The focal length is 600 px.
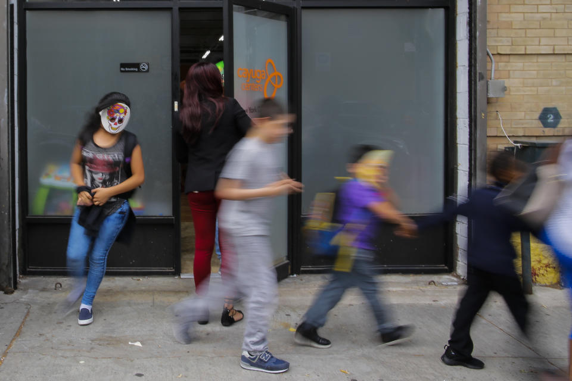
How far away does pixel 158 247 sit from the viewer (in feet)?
18.5

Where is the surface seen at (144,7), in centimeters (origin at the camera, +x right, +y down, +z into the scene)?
(-127, -165, 543)

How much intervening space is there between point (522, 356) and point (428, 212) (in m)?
2.07

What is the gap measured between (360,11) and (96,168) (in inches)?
115

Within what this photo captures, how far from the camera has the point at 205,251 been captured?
4.26m

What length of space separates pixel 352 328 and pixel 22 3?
4021 millimetres

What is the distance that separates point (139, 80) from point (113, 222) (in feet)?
5.76

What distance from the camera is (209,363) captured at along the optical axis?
3801 millimetres

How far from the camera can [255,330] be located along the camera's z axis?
357 centimetres

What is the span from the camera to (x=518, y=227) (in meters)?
3.39

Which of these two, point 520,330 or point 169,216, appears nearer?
point 520,330

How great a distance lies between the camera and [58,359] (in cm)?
380

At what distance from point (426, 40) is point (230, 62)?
1.99 m

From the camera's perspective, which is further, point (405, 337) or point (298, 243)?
point (298, 243)

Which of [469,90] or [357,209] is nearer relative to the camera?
[357,209]

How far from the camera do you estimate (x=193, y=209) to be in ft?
14.0

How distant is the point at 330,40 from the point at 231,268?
2833 millimetres

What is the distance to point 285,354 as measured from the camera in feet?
13.0

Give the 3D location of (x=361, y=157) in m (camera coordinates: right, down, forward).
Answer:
(0.47, -0.21, 3.76)

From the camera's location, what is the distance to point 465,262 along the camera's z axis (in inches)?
221

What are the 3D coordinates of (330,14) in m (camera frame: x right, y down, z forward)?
(0.41, -1.64, 5.63)
